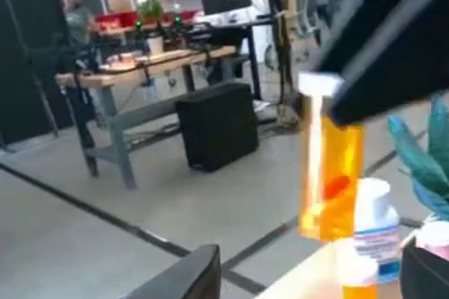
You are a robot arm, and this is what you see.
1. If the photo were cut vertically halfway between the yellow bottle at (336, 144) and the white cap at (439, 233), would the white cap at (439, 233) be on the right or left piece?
Right
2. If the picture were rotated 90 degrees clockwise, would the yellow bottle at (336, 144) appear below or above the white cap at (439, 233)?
Above
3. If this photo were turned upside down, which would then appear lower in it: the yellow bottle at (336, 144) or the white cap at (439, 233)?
The yellow bottle
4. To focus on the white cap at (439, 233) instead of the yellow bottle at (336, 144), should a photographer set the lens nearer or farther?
Farther
